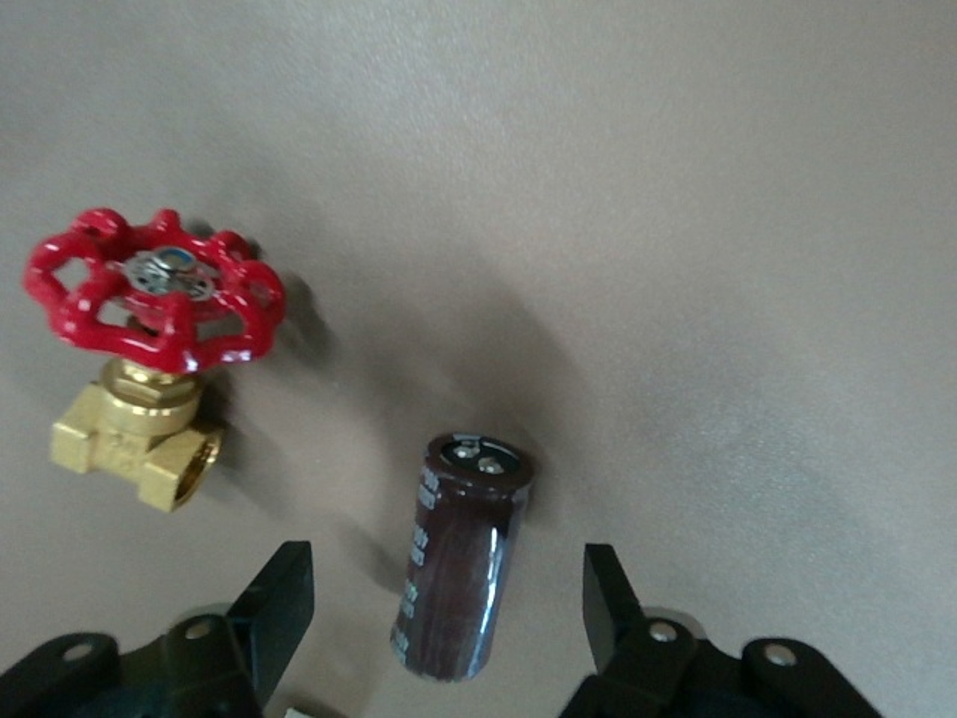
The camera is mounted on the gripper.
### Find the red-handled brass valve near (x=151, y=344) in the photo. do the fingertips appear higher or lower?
lower

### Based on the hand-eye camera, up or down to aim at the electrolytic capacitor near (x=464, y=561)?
up

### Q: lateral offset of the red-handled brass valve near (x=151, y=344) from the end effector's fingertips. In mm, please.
56 mm to the left

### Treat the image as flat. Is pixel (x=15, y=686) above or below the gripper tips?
below

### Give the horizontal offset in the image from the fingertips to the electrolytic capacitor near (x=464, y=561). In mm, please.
5 mm to the right

